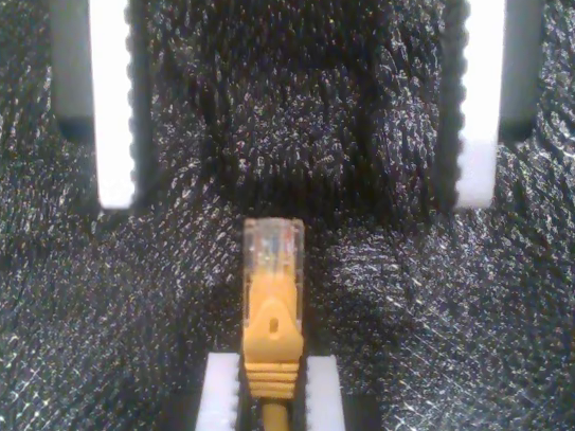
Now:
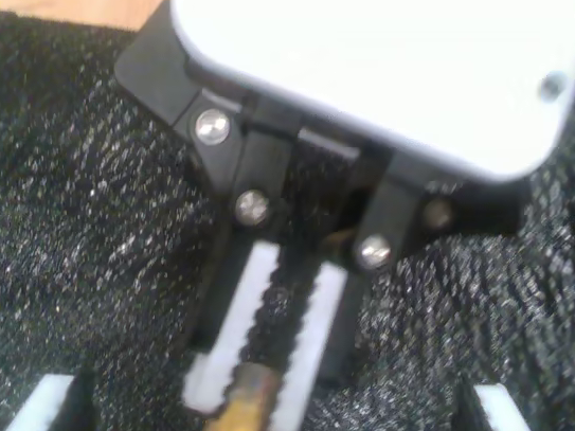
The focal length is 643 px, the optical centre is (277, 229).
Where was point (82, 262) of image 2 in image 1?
[71, 208]
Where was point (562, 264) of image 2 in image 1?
out of view
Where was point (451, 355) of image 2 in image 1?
[484, 224]
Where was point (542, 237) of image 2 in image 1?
[566, 72]
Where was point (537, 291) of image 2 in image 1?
[569, 134]
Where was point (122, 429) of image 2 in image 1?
[149, 369]
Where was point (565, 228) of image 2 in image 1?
out of view
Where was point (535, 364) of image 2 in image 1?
out of view
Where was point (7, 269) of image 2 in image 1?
out of view
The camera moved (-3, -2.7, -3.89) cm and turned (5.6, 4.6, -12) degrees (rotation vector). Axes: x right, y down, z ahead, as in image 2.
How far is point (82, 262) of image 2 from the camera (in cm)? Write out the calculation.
Same point in image 1: (71, 208)
Lens distortion: small
Without the rotation = (71, 208) rotated by (-5.6, -4.6, 12) degrees = (16, 222)
Disparity in x = 16 - 82 = -66 px
Pixels from centre = 16 - 277 = -261 px
Depth = (focal length * move right - pixels from centre * move ahead) / disparity = (643 * (-3) - (-261) * (-3.89)) / (-66) = (-1929 - 1015.29) / (-66) = -2944.29 / (-66) = 44.6 cm
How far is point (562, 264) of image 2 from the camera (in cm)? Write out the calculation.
Same point in image 1: out of view, so can't triangulate
Depth ≈ 45.8 cm
